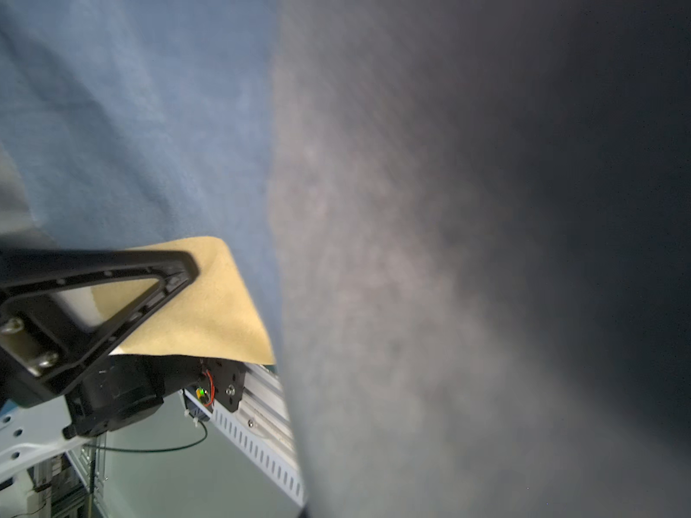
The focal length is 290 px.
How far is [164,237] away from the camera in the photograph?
0.433 ft

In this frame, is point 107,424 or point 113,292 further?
point 107,424

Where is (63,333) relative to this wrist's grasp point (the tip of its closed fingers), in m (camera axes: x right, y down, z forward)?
(-0.124, -0.019, 0.033)

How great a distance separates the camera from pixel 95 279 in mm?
125

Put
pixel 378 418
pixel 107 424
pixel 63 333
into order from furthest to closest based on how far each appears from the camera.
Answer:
pixel 107 424
pixel 63 333
pixel 378 418

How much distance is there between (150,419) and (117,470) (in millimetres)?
244

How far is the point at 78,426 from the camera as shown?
0.321 metres

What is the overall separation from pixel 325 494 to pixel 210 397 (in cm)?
46.7

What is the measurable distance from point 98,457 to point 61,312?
902 millimetres

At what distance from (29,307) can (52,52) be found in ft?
0.288

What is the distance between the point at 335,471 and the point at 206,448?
20.88 inches

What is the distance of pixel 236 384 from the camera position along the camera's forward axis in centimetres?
40.9

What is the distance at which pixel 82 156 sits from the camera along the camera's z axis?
4.34 inches

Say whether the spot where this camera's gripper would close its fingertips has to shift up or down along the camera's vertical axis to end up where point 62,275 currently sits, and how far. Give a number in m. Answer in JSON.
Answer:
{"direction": "up", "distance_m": 0.042}

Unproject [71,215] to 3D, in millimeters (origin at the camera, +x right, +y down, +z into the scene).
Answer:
(-100, -15, 110)

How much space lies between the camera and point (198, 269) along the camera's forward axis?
15.1 cm

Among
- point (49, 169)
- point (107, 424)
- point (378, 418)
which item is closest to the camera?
point (378, 418)

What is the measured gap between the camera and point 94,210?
113mm

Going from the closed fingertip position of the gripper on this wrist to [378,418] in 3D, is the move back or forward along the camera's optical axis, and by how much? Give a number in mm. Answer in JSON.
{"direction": "back", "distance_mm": 31}

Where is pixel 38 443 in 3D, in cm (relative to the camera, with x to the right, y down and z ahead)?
(-29.6, 16.6, 29.9)

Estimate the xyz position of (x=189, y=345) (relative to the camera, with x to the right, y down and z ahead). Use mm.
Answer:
(-85, 44, 164)

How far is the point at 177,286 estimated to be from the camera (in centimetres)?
14.8

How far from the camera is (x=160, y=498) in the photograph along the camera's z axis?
58.7 centimetres

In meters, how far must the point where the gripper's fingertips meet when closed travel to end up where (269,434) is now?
0.358

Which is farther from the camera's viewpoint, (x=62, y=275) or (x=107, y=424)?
(x=107, y=424)

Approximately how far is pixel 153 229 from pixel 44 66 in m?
0.057
